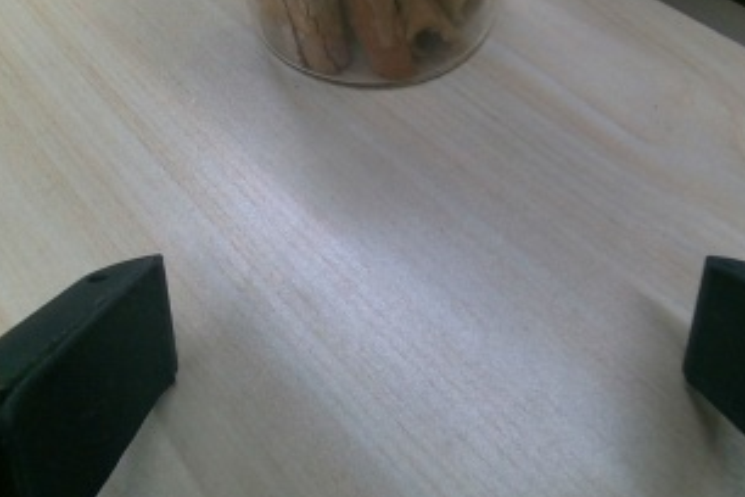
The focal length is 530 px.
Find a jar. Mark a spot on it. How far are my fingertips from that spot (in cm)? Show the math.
Where the fingertips would meet: pixel (423, 271), depth ≈ 11.2 cm
Jar: pixel (373, 15), depth ≈ 11.1 cm
Forward = object depth - fingertip depth = 11.1 - 11.2 = -0.1 cm
Right of the fingertips ≈ -1.0 cm
Down from the fingertips ≈ -5.4 cm
Straight-line distance = sqrt(forward^2 + right^2 + down^2) = sqrt((-0.1)^2 + (-1.0)^2 + (-5.4)^2) = 5.5 cm
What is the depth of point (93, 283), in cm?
7.3
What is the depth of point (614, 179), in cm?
11.5
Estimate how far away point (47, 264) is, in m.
0.106
